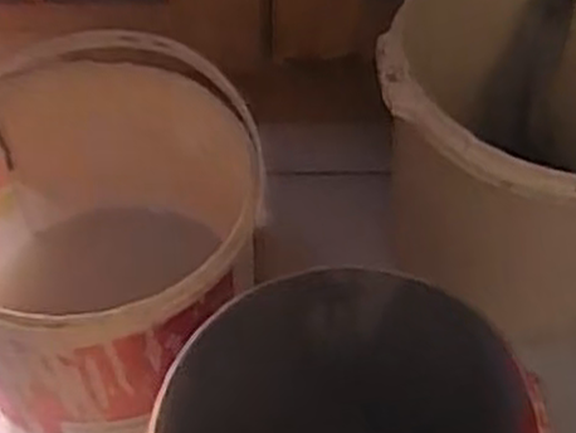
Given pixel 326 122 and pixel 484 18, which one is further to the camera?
pixel 326 122

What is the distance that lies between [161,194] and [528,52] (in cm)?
27.6

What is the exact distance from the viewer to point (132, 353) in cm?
45.6

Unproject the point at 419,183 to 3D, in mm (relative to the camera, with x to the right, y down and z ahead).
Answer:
(100, -25, 671)

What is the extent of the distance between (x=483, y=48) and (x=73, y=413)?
361mm

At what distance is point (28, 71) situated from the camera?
1.699 feet

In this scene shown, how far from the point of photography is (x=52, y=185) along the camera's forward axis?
0.590m

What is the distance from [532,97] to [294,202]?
202 mm

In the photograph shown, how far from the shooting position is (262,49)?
2.160 ft

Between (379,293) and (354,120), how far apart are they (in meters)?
0.298

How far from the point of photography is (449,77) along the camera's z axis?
624 millimetres

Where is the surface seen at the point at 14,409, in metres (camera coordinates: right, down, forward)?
(-0.153, 0.109, 0.521)

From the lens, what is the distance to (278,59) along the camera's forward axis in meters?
0.661

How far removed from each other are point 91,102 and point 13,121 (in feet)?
0.150

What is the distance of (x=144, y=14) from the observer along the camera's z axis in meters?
0.628

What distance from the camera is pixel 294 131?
726mm

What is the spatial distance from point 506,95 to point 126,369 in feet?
1.101

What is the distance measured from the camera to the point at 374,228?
0.704m

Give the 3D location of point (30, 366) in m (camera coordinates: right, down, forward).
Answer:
(-0.128, 0.076, 0.463)
